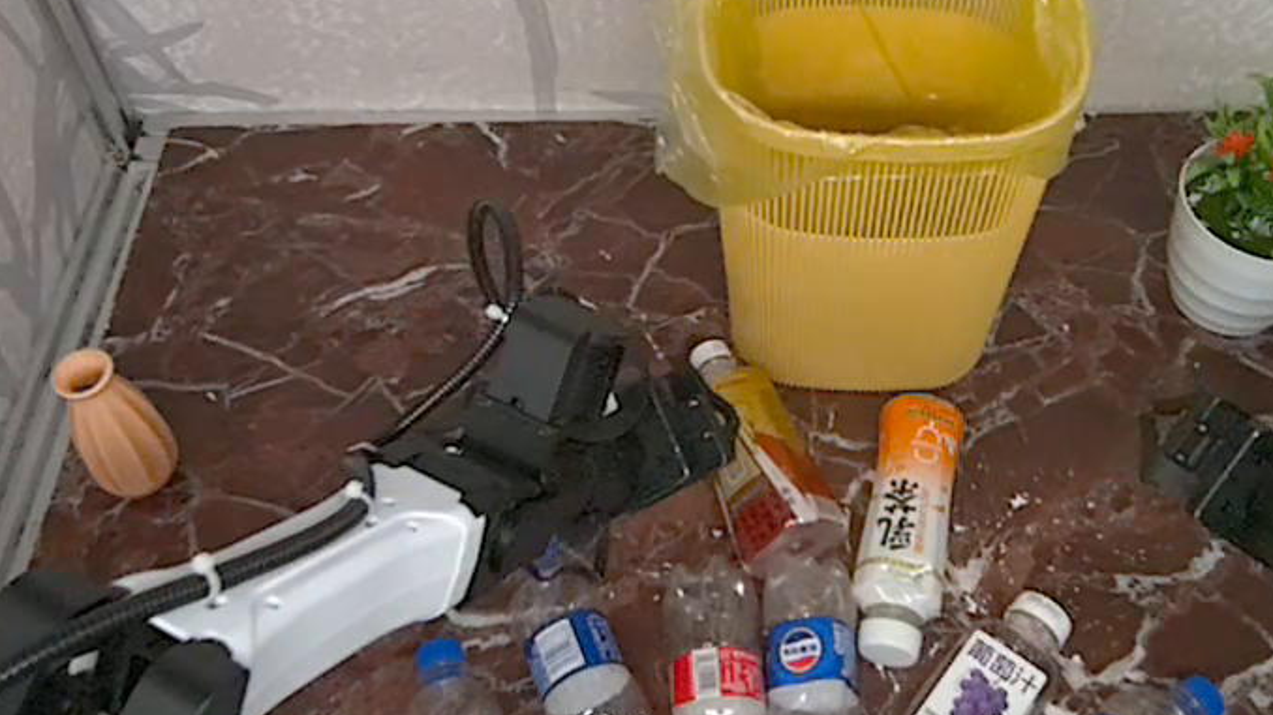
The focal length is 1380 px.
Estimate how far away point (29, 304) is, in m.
1.140
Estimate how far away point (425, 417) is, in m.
0.721
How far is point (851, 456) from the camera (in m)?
1.016
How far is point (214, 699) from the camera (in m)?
0.455
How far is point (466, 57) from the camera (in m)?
1.221
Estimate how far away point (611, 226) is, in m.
1.162
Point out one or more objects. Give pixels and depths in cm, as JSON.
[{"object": "white pot with flowers", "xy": [1262, 220], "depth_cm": 105.5}, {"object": "small peach ribbed vase", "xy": [121, 438], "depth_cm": 93.7}]
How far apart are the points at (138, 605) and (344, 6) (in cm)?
77.2
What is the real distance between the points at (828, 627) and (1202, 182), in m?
0.460
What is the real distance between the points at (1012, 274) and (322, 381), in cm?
52.8
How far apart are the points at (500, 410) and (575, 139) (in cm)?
54.6
